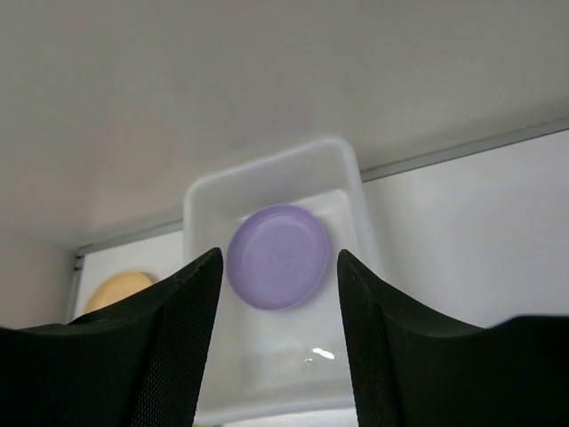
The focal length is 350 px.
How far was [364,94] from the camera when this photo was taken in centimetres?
49.8

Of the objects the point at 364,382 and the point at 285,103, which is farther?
the point at 285,103

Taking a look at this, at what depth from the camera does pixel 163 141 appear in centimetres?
54.3

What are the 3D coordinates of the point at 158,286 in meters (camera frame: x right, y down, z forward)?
(-0.038, 0.021, 0.099)

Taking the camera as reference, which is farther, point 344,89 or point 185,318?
point 344,89

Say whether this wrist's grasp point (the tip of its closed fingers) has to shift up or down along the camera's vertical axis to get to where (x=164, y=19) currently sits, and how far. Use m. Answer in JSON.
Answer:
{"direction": "up", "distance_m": 0.223}

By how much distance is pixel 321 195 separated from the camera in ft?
2.216

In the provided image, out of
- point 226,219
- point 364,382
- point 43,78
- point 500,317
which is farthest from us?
point 226,219

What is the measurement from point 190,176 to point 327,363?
39.8cm

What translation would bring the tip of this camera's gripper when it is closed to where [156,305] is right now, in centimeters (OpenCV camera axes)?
(-2.7, 0.4, -6.5)

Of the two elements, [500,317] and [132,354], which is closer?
[132,354]

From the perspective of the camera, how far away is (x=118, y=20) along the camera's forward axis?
0.363m

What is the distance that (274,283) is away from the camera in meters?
0.628

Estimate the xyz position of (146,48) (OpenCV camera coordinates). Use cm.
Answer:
(-16.7, -18.6, 39.6)

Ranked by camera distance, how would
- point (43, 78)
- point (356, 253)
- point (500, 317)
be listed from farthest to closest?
point (356, 253) → point (500, 317) → point (43, 78)

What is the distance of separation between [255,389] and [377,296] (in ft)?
1.831

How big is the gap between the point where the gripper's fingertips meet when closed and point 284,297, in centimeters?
48.3

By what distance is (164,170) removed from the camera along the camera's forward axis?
611mm

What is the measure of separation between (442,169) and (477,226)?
12.0 centimetres

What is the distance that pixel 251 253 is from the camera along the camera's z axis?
66.6 cm

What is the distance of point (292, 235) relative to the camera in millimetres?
654

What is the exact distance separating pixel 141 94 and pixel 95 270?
1.711ft

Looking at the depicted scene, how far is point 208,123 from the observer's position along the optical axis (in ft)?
1.694

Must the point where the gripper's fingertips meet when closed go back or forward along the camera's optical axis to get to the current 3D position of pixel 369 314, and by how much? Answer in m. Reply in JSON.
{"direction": "back", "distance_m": 0.063}

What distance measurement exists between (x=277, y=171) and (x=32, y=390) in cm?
57.1

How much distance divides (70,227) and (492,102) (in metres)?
0.856

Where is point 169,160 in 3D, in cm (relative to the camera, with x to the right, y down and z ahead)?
(-20.8, -8.5, 58.8)
